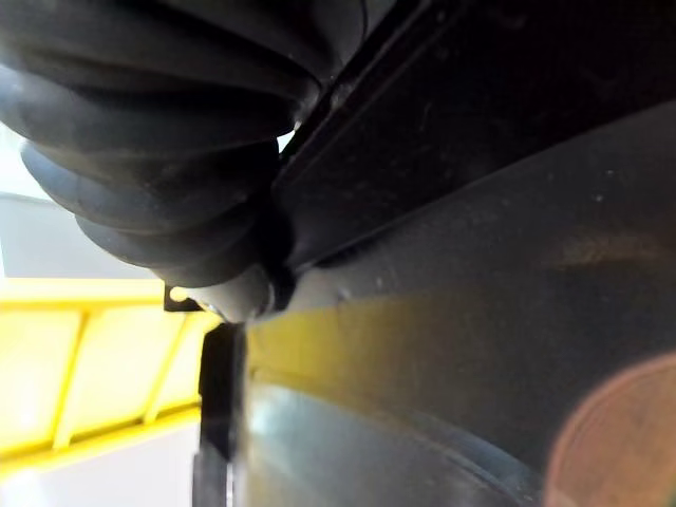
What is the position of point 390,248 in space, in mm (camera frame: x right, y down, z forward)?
(14, -4, 73)

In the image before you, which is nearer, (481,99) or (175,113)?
(481,99)

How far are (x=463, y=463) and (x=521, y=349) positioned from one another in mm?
27

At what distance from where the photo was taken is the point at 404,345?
100mm

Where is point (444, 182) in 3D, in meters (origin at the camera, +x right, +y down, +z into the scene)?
(0.022, -0.016, 0.061)

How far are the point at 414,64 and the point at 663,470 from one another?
0.273 ft

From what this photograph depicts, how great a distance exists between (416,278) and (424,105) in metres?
0.036

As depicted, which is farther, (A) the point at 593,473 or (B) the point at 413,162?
(A) the point at 593,473

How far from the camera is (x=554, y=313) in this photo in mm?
61

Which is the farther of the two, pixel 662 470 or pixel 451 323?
pixel 451 323

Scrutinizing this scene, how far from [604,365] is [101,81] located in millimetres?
109

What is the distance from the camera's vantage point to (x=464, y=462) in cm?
6.1

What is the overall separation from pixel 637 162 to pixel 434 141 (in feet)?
0.098

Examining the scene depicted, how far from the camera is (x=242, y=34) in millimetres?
60

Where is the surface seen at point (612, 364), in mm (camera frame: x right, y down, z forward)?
(38, 13, 43)

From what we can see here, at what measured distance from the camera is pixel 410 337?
96mm

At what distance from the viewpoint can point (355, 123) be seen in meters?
0.069

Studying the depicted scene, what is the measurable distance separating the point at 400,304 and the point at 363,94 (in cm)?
5.3

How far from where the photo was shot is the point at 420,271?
0.235 feet

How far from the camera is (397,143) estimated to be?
6.6 cm

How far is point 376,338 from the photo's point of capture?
0.107 m
